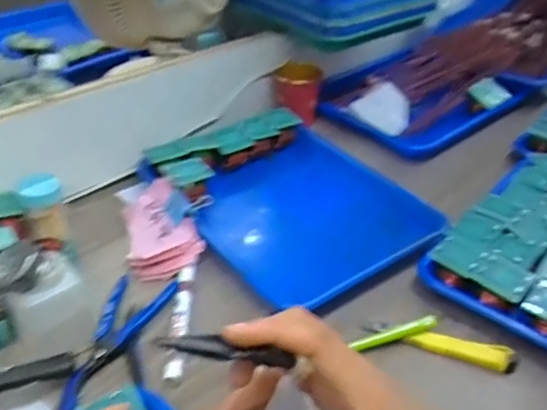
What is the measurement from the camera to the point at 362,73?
3.246ft

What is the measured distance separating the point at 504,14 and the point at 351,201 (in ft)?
1.766

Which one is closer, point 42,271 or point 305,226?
point 42,271

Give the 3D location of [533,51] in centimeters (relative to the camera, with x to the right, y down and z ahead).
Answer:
(51.8, -30.7, 112.5)

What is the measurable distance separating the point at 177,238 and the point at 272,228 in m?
0.168

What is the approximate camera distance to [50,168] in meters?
0.966

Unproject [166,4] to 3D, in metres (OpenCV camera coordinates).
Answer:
(-0.155, -0.291, 0.819)

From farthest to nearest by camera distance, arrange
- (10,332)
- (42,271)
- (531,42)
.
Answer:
(531,42) > (10,332) > (42,271)

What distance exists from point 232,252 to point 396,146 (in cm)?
33.2

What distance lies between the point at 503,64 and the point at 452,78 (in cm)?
18.9

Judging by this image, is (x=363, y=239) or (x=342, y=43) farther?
(x=342, y=43)

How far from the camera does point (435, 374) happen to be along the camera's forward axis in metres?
0.518

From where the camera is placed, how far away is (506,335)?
53.8 cm

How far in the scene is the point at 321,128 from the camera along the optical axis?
94.5cm

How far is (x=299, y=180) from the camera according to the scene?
0.783m

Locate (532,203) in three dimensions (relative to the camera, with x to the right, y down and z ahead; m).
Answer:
(0.297, -0.002, 0.646)

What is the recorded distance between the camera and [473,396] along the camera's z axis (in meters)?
0.504

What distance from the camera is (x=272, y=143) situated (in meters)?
0.801

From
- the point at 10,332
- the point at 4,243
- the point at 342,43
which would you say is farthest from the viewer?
the point at 342,43

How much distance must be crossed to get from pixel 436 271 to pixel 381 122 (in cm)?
39.5

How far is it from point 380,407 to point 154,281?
38.4 centimetres

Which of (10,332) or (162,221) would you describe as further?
(162,221)

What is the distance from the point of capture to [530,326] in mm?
520
